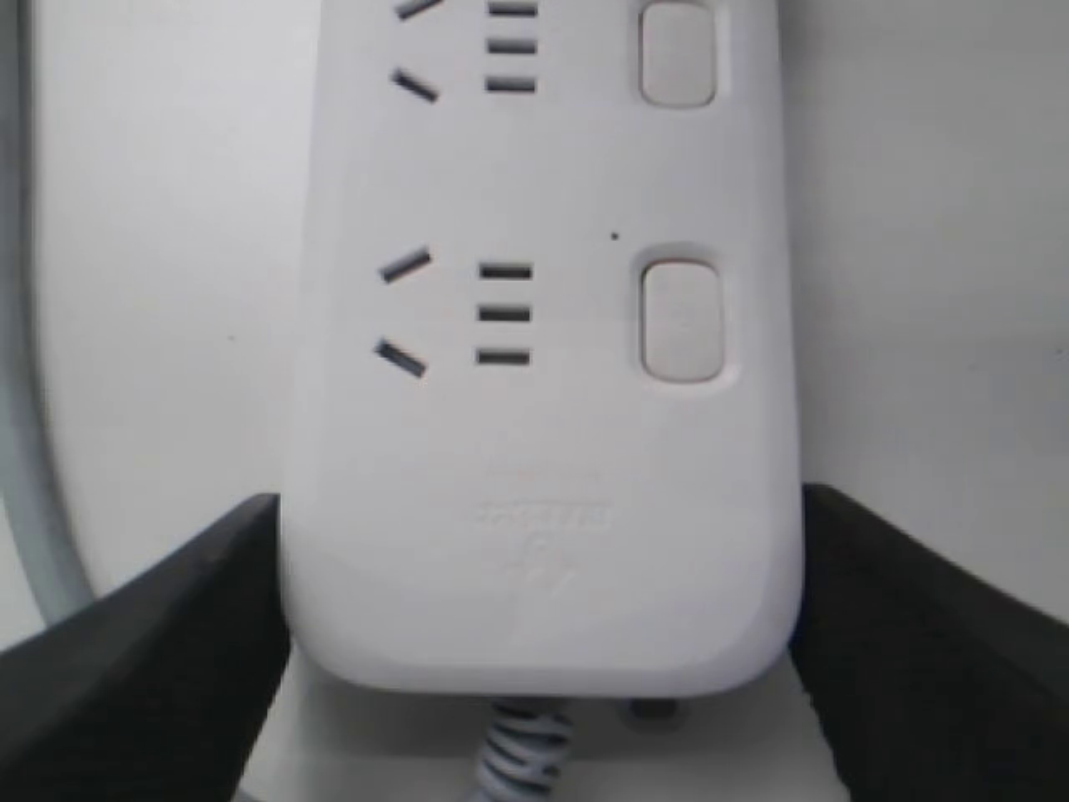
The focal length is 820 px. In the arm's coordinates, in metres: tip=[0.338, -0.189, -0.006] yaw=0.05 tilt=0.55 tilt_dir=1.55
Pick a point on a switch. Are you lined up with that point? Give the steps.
Switch: at (682, 319)
Going straight down, the gripper lands at: (542, 582)
Gap right in the image ≈ 0.018 m
Gap up in the image ≈ 0.035 m
Image right, in the arm's axes = (cos(yaw), sin(yaw)) = (cos(0.05), sin(0.05)) = (0.999, 0.050)
Image up, in the arm's axes = (-sin(yaw), cos(yaw)) = (-0.050, 0.999)
Move = gap right * image right + gap up * image up = 0.018 * (0.999, 0.050) + 0.035 * (-0.050, 0.999) = (0.016, 0.036) m
New position = tip + move = (0.338, -0.189) + (0.016, 0.036) = (0.354, -0.153) m
Length of the move = sqrt(0.016^2 + 0.036^2) = 0.039 m
Lined up (within 0.02 m)? 0.039 >= 0.02, so no
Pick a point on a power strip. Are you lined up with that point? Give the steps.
Power strip: at (535, 418)
Going straight down, the gripper lands at: (542, 582)
Gap right in the image ≈ -0.002 m
Gap up in the image ≈ 0.021 m
Image right, in the arm's axes = (cos(yaw), sin(yaw)) = (cos(0.05), sin(0.05)) = (0.999, 0.050)
Image up, in the arm's axes = (-sin(yaw), cos(yaw)) = (-0.050, 0.999)
Move = gap right * image right + gap up * image up = -0.002 * (0.999, 0.050) + 0.021 * (-0.050, 0.999) = (-0.003, 0.021) m
New position = tip + move = (0.338, -0.189) + (-0.003, 0.021) = (0.335, -0.168) m
Length of the move = sqrt((-0.003)^2 + 0.021^2) = 0.021 m
Lined up (within 0.02 m)? 0.021 >= 0.02, so no
